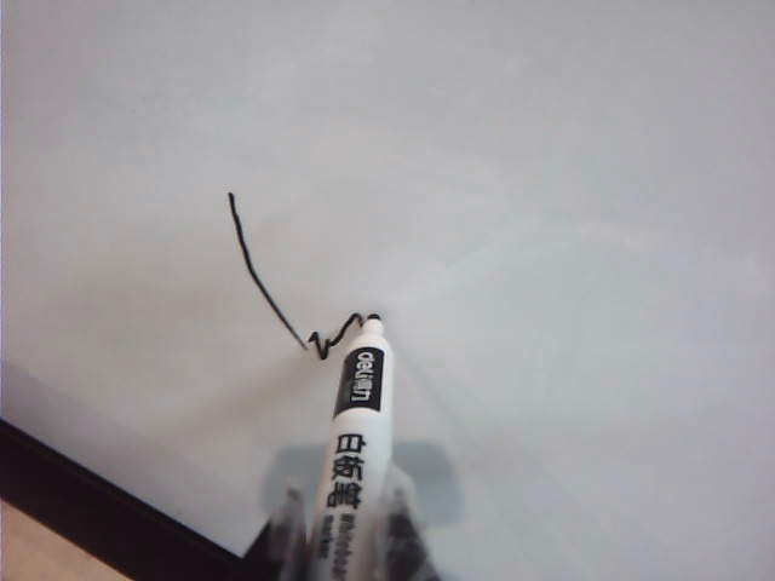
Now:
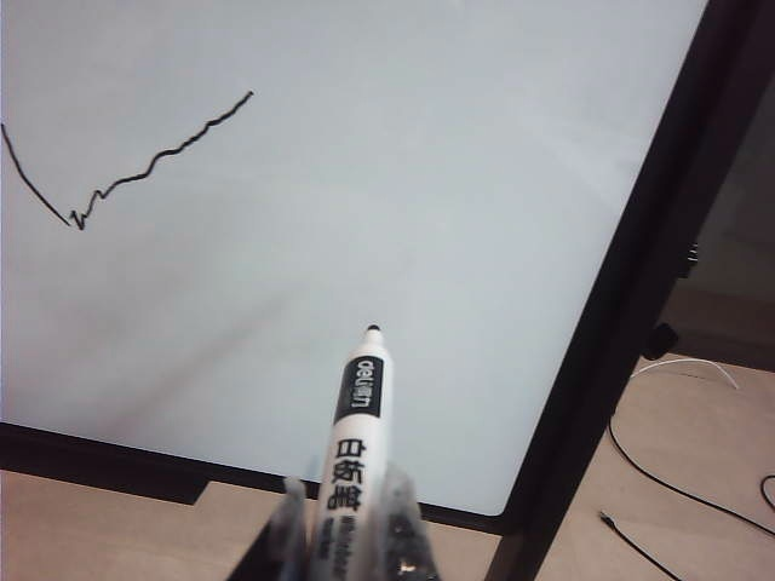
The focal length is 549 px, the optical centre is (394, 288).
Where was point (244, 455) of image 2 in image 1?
out of view
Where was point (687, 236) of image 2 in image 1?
out of view
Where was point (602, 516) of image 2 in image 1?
out of view
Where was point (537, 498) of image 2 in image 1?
out of view
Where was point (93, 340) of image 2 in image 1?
[315, 493]
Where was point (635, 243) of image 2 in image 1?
out of view
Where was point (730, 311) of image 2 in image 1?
out of view
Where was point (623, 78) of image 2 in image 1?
out of view
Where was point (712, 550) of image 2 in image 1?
out of view
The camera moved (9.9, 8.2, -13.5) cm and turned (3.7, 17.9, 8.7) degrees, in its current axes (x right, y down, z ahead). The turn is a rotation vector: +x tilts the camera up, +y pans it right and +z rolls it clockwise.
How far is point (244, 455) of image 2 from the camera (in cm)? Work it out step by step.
Match in image 1: out of view, so can't triangulate
Depth ≈ 37.7 cm
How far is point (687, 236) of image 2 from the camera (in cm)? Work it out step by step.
Match in image 1: out of view, so can't triangulate
Depth ≈ 28.4 cm
